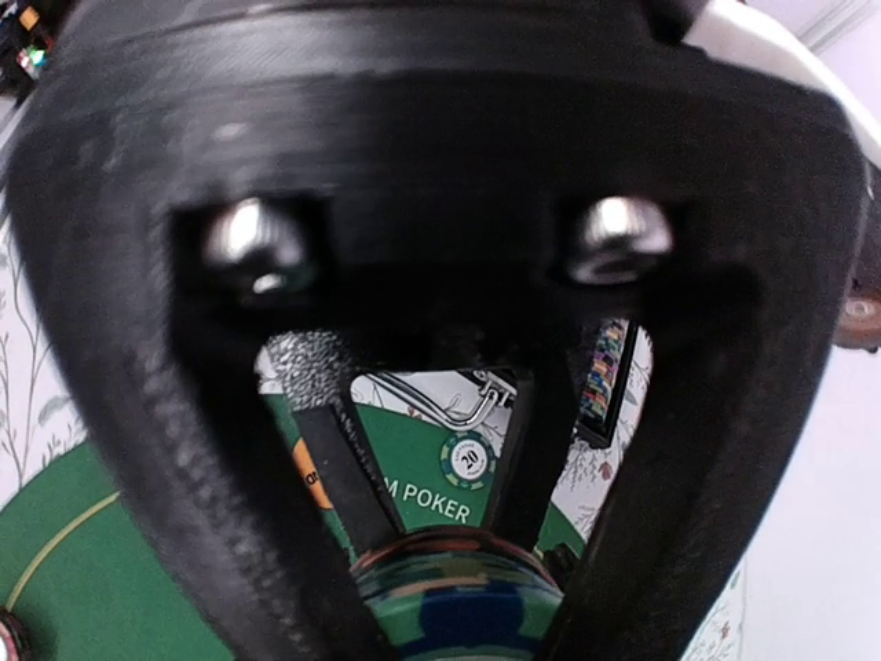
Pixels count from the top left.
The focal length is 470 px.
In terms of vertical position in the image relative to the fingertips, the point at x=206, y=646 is further down.
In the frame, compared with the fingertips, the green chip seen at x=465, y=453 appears higher.
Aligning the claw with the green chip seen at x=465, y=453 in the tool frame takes 15 millimetres right and 115 millimetres down.
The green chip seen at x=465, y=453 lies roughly 209 millimetres from the fingertips.
